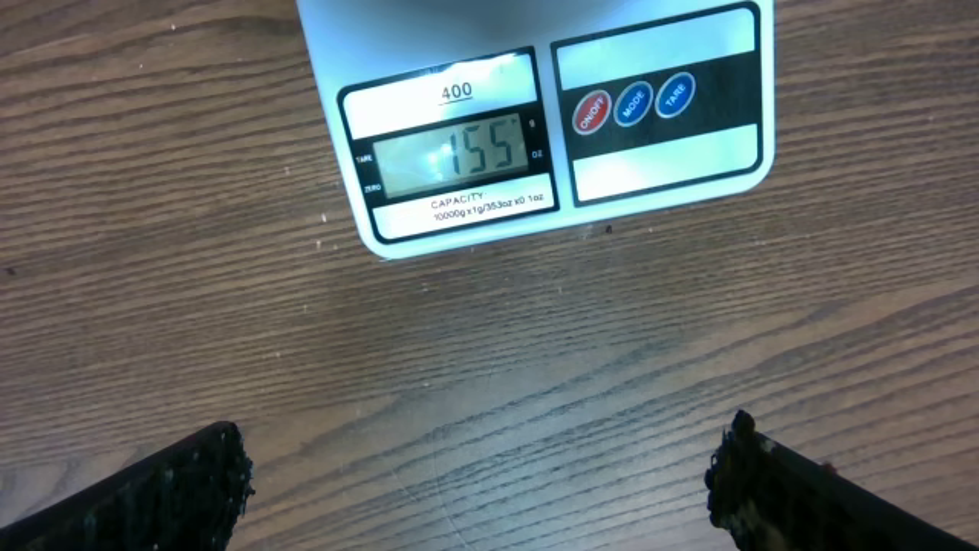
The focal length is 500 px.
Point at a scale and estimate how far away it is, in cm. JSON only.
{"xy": [536, 115], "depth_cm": 17.0}
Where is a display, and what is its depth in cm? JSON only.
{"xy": [444, 158], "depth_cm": 17.4}
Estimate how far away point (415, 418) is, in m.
0.215
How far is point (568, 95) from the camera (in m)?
0.168
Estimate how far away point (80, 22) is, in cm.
18.3
